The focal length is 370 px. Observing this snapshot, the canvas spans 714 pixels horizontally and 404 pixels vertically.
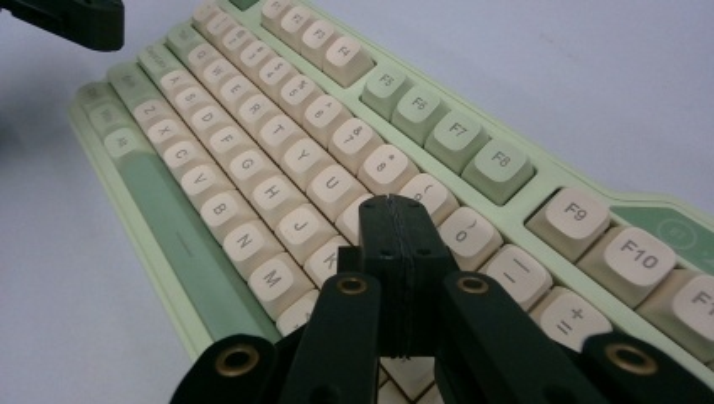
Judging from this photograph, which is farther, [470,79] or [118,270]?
[470,79]

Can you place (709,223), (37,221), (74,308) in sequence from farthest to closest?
1. (37,221)
2. (74,308)
3. (709,223)

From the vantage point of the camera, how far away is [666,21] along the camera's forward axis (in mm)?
194

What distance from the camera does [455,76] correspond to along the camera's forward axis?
19.7 cm

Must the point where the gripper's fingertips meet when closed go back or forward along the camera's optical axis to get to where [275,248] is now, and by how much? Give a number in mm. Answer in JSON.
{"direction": "forward", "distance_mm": 19}

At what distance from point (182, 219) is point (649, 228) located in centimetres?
16.1

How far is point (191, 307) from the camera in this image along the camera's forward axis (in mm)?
130

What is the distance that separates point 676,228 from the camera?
0.110m

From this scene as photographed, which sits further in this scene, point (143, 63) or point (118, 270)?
point (143, 63)

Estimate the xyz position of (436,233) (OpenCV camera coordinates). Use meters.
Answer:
(0.019, 0.007, 0.084)

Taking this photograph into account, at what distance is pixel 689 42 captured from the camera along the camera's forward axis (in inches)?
7.25

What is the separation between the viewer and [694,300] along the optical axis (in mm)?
93

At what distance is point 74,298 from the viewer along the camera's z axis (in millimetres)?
165

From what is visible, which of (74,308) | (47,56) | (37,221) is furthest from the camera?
(47,56)

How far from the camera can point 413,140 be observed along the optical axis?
0.475 feet

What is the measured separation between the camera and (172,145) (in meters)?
0.162

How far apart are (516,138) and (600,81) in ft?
0.276

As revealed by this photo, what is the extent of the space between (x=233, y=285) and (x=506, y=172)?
100 millimetres

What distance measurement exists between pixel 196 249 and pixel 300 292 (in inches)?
1.77

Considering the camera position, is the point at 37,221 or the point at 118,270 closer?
the point at 118,270

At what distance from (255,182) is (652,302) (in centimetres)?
13.4

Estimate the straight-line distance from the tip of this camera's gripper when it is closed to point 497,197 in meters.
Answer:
0.042

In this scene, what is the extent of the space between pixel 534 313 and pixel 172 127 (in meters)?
0.165

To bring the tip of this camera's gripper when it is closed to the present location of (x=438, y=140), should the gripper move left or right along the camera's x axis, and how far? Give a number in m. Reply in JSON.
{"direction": "right", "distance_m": 0.021}

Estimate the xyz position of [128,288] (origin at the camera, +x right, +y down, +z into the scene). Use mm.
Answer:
(-102, 39, 163)

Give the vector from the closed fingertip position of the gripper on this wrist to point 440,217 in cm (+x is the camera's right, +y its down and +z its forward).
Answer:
(1.9, -0.1, 0.9)

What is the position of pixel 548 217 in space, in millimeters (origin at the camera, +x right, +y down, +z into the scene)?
(59, 5, 112)
